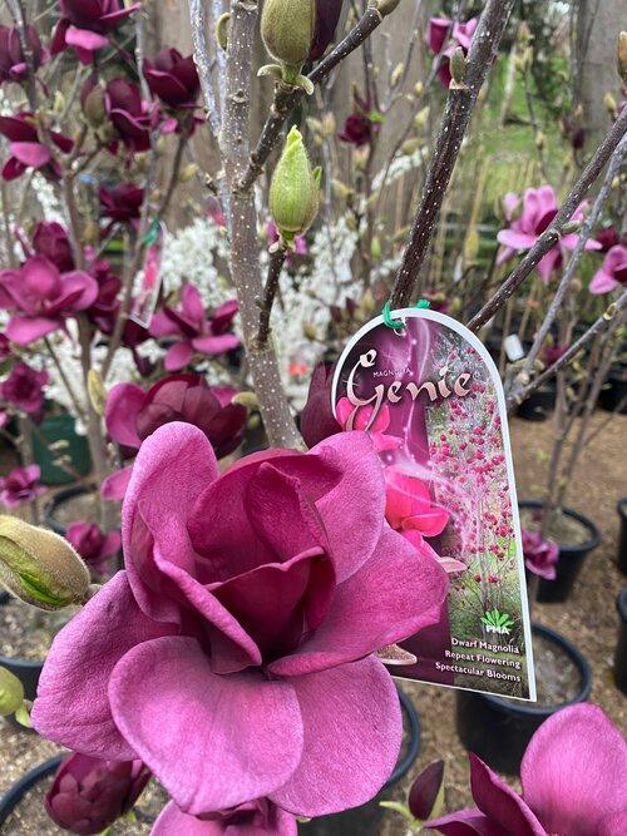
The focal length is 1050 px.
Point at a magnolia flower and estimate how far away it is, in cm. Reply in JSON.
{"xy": [247, 627], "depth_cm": 37.2}
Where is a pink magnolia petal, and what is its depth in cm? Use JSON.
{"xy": [205, 725], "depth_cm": 34.4}
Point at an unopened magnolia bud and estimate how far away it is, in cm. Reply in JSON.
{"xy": [294, 189], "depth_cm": 43.4}
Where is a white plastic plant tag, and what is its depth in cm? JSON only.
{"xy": [445, 489], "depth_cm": 45.1}
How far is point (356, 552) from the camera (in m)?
0.383
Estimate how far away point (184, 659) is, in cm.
36.5
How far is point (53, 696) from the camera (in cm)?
35.4
